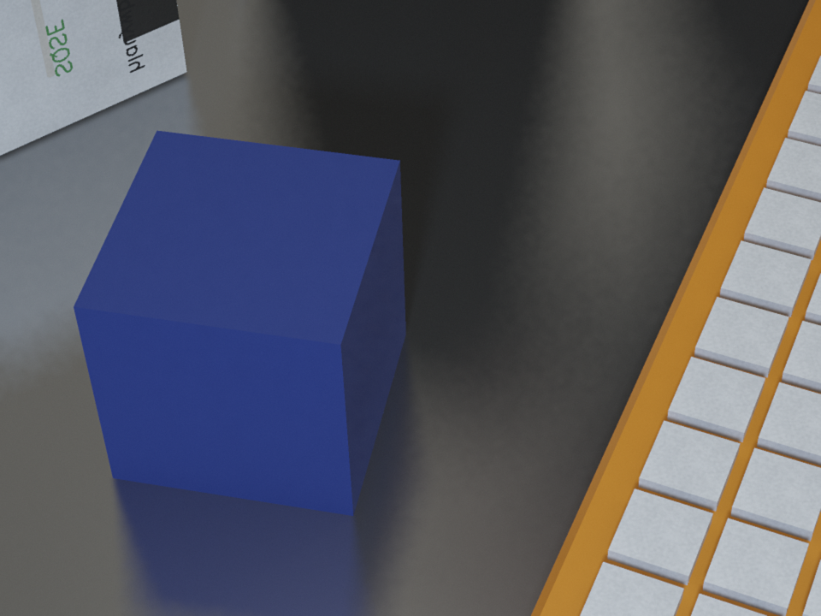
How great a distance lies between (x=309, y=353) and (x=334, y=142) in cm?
12.7

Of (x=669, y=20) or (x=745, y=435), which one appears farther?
(x=669, y=20)

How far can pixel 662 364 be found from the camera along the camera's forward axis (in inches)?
14.75

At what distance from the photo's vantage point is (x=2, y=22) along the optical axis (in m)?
0.423

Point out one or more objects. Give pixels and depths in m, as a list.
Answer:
- block (248, 320): 0.333 m

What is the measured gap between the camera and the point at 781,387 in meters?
0.365

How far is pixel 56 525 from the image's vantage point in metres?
0.366

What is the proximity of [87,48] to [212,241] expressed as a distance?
11.6 cm

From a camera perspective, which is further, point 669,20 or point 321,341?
point 669,20

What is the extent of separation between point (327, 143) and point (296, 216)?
0.098 m

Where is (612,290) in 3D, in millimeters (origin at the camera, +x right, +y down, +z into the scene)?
(47, -4, 410)

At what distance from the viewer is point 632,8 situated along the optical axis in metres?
0.484

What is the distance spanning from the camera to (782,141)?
1.390 ft

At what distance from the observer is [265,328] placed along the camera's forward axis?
1.087 feet

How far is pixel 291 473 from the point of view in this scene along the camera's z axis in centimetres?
36.0

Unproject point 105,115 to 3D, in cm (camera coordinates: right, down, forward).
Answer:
(-7.9, -5.0, 45.8)

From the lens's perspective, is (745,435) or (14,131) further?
(14,131)

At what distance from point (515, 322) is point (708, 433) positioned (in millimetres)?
60
